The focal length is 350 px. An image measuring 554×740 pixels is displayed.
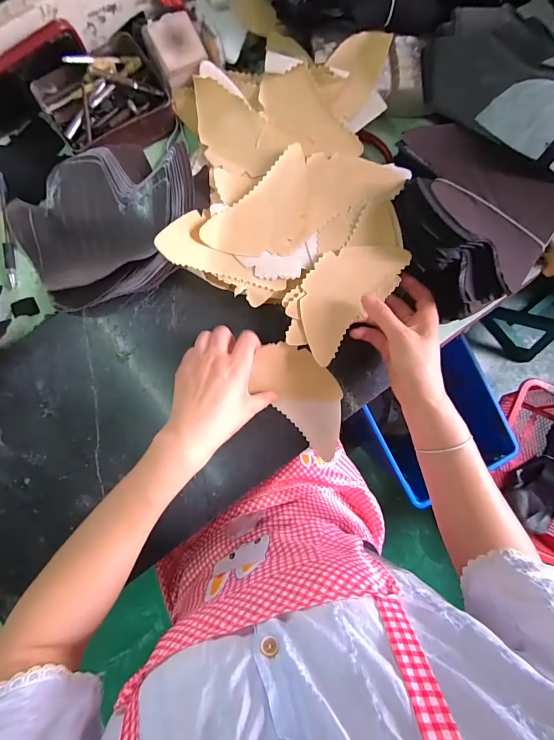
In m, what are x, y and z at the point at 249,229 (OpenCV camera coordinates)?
(-0.031, -0.156, 0.389)

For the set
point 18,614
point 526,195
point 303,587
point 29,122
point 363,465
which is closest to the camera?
point 303,587

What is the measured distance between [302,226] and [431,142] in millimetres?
177

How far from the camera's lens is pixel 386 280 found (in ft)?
1.247

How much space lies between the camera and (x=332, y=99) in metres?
0.396

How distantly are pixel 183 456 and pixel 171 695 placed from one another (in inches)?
6.12

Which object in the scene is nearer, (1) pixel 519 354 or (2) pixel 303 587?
(2) pixel 303 587

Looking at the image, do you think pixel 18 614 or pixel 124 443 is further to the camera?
pixel 124 443

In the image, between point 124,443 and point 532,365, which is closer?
point 124,443

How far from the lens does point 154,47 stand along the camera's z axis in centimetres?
37.8

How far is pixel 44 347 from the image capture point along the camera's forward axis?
0.398 metres

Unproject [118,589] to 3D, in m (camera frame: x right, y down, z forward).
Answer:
(-0.141, 0.195, 0.313)

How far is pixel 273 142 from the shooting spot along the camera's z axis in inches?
15.61

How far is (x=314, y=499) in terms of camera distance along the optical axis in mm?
459

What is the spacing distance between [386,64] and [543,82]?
0.157m

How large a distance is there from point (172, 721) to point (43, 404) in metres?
0.328

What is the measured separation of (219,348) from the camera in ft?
1.178

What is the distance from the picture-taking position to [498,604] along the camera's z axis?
0.896ft

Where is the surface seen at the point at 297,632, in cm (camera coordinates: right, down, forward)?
(1.4, 17.2, 23.1)

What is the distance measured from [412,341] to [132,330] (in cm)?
30.7

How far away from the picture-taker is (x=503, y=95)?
0.362 metres

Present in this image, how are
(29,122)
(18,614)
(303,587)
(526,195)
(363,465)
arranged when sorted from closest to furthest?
1. (303,587)
2. (18,614)
3. (526,195)
4. (29,122)
5. (363,465)

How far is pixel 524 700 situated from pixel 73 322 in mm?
476
